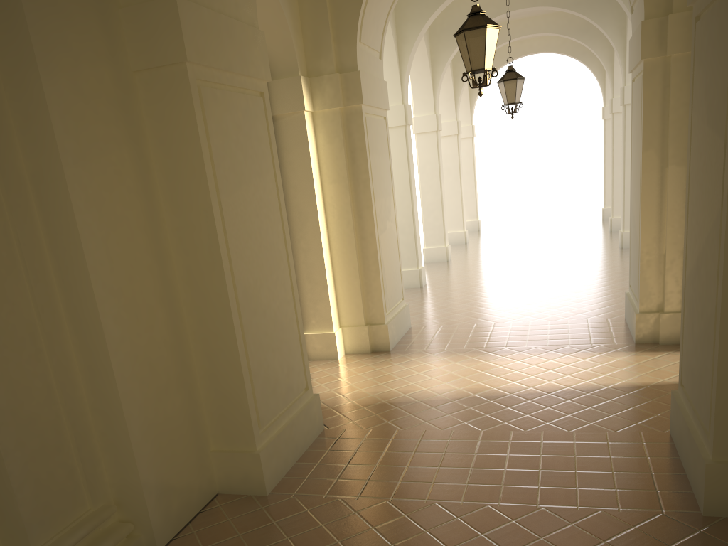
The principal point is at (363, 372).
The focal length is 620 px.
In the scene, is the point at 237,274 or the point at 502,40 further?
the point at 502,40

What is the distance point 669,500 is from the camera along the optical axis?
15.7 ft

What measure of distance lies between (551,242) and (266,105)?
15076 mm

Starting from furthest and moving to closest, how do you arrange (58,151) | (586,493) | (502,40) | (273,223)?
(502,40), (273,223), (586,493), (58,151)

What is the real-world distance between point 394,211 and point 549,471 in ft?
19.9

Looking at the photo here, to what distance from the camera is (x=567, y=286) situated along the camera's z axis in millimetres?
12715

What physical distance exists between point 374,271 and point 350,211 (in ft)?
3.12

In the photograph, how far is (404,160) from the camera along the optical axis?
13.8 metres

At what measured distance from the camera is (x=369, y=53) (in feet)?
29.8

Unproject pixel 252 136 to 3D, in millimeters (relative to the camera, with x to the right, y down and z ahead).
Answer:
(-995, -2111, 5565)

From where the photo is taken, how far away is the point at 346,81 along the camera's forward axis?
28.2 feet

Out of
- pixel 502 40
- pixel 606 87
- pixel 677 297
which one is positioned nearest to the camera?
pixel 677 297

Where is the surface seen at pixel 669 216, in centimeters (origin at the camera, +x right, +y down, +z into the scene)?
(389, -198, 792)

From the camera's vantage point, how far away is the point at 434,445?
6.20 m

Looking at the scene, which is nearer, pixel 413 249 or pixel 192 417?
pixel 192 417

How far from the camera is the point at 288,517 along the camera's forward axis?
519cm

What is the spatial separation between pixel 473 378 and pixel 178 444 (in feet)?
13.5

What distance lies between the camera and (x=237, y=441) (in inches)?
219

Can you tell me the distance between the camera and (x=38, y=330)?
4.24 meters

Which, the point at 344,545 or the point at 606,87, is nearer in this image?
the point at 344,545

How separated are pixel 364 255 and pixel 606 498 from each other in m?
5.55

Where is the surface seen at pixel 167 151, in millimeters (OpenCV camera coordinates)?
(-1534, -1721, 4860)

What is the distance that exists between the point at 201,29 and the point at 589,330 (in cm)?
696
